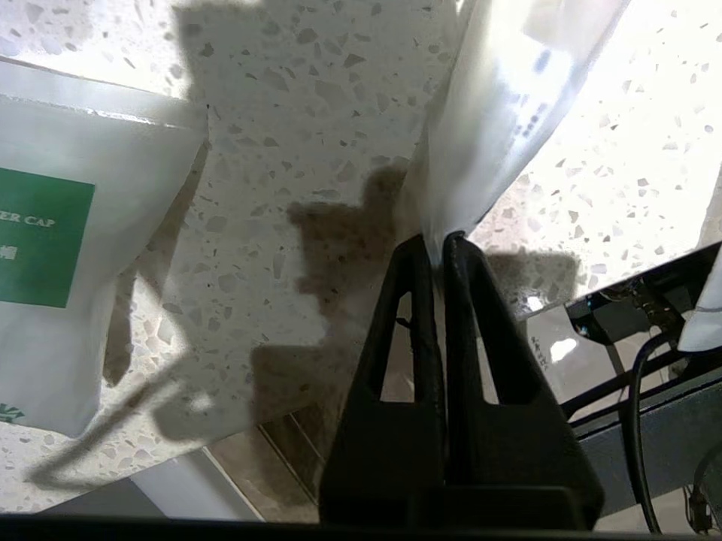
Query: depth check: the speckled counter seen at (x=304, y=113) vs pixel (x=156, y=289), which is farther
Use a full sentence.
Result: Ranking the speckled counter seen at (x=304, y=113) and pixel (x=156, y=289) by depth, the farther comes out as pixel (x=156, y=289).
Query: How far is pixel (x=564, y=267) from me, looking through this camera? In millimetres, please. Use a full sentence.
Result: The estimated depth of pixel (x=564, y=267) from the camera is 140 millimetres.
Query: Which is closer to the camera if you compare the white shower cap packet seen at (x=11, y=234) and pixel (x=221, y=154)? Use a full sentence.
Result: Checking the white shower cap packet seen at (x=11, y=234) against pixel (x=221, y=154), the one with less depth is the white shower cap packet seen at (x=11, y=234).
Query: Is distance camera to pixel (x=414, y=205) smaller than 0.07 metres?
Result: no
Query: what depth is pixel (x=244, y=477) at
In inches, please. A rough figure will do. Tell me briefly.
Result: From the lens, pixel (x=244, y=477) is about 22 inches away.
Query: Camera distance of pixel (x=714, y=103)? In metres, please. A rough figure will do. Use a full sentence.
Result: From where the picture was taken, pixel (x=714, y=103) is about 0.12 metres away.
